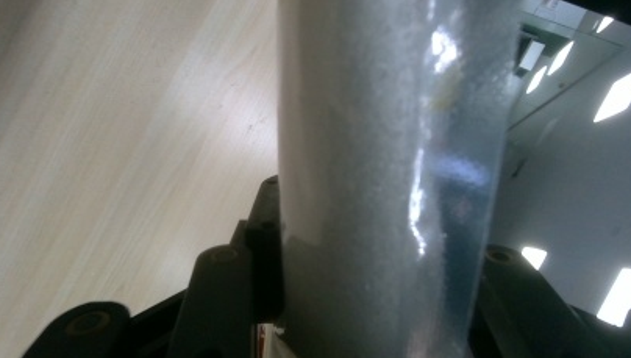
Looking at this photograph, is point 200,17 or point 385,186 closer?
point 385,186

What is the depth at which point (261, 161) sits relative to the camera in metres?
0.44

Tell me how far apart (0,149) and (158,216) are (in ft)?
0.48

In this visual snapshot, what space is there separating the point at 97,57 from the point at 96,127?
40 millimetres

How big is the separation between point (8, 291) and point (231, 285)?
8.10 inches

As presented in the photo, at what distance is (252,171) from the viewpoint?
1.395 ft

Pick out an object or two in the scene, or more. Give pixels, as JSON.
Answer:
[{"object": "bag", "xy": [370, 147]}]

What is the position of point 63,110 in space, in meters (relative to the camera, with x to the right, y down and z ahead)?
(-0.127, -0.034, 0.167)

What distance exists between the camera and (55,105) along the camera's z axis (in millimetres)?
162

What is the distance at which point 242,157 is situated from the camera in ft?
1.25

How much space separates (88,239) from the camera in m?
0.22

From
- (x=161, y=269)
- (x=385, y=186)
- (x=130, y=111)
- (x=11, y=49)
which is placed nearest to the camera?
(x=385, y=186)

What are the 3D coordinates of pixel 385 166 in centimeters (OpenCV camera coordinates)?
(1.2, -0.2, 5.9)

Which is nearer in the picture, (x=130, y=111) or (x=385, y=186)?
(x=385, y=186)

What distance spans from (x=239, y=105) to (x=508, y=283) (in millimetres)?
292

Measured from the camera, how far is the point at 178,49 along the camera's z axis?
21.8 centimetres

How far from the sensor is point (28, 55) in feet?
0.47

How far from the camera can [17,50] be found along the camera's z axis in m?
0.14
